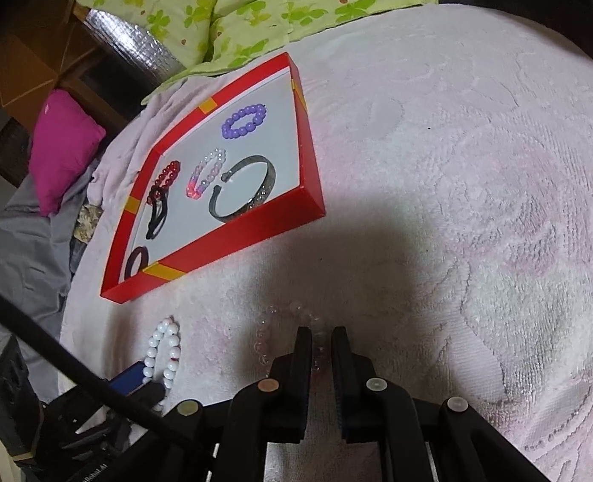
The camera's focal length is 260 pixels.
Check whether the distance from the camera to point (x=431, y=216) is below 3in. no
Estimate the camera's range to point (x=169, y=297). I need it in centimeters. Close to 20.7cm.
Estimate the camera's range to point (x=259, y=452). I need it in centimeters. Maybe 4.8cm.
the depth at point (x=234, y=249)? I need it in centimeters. Point (x=234, y=249) sits about 17.9cm away.
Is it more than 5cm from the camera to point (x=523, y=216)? yes
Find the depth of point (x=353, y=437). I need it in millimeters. About 59mm.
